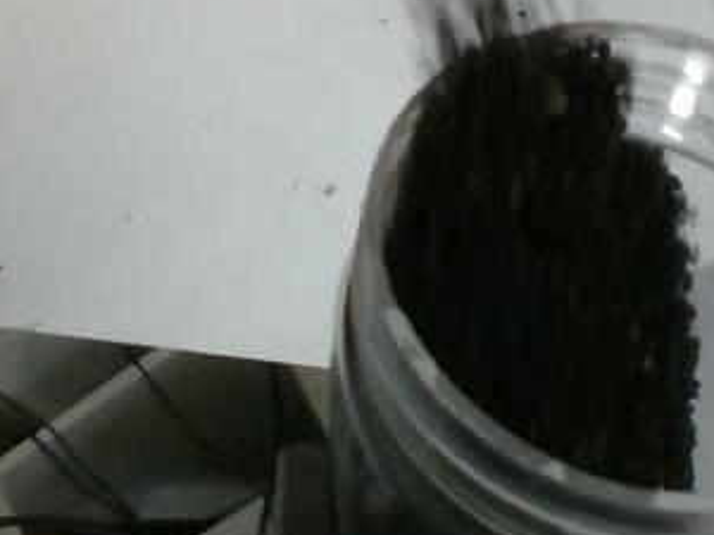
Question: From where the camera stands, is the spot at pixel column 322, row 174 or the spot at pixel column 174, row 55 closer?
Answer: That's the spot at pixel column 174, row 55.

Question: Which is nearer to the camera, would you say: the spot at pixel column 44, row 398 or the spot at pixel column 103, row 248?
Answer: The spot at pixel column 103, row 248 is nearer the lens.

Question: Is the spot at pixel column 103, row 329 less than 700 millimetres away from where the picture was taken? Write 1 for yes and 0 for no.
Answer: 1

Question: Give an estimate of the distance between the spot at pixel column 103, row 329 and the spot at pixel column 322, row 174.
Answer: That's roughly 103 millimetres.

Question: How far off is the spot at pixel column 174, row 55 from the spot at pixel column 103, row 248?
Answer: The distance is about 100 millimetres.

